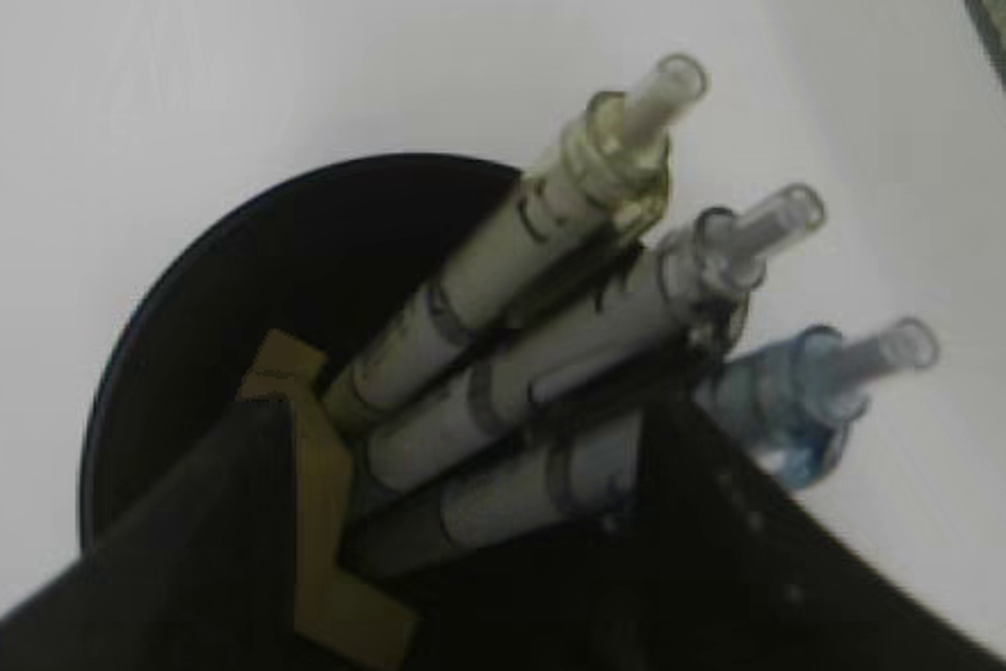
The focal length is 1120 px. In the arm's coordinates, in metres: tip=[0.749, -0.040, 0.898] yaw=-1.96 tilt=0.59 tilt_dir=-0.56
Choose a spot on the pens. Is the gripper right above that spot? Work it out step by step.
Pens: at (601, 288)
Going straight down, the gripper lands at: (414, 478)
Gap right in the picture: about 0.020 m
Gap up in the picture: about 0.025 m
Picture right, in the arm's axes = (cos(yaw), sin(yaw)) = (cos(-1.96), sin(-1.96)) = (-0.379, -0.925)
Picture up, in the arm's axes = (-sin(yaw), cos(yaw)) = (0.925, -0.379)
Move = gap right * picture right + gap up * picture up = 0.020 * (-0.379, -0.925) + 0.025 * (0.925, -0.379) = (0.016, -0.028) m
Goal = tip + move = (0.749, -0.040) + (0.016, -0.028) = (0.765, -0.068) m
Distance to move = sqrt(0.016^2 + (-0.028)^2) = 0.032 m
Lined up (within 0.02 m)? 0.032 >= 0.02, so no
